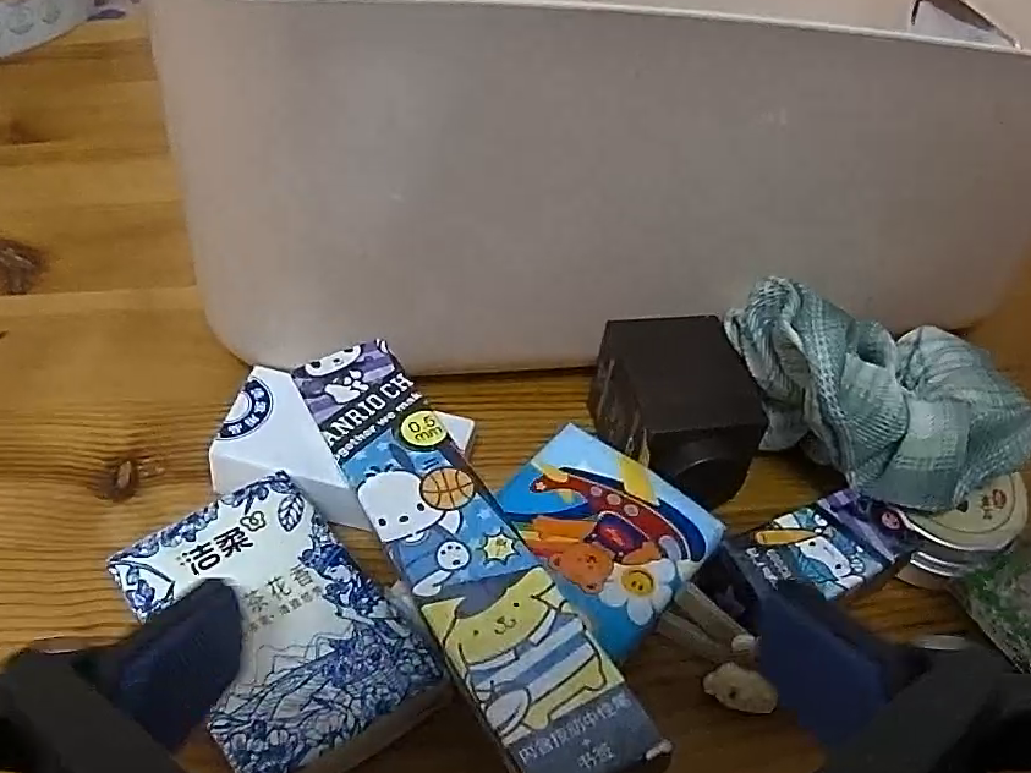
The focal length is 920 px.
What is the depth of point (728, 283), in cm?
23.7
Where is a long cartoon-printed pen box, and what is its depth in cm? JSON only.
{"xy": [527, 663], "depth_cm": 15.1}
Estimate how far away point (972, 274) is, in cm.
26.4
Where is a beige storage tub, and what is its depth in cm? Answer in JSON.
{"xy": [493, 89], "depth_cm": 17.8}
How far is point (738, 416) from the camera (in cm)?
21.6
